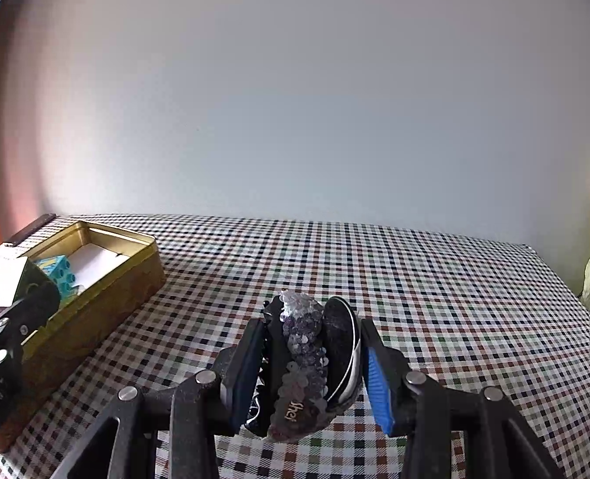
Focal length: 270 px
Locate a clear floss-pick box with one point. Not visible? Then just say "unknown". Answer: unknown
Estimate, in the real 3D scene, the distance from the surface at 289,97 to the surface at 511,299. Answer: 39.9 centimeters
